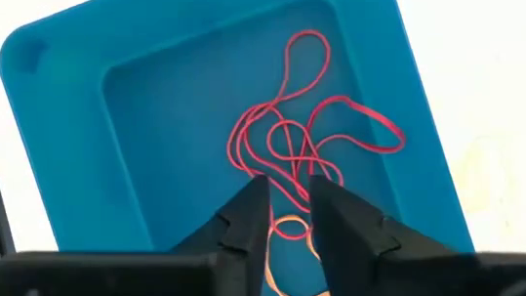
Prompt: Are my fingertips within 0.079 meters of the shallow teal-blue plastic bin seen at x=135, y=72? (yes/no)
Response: No

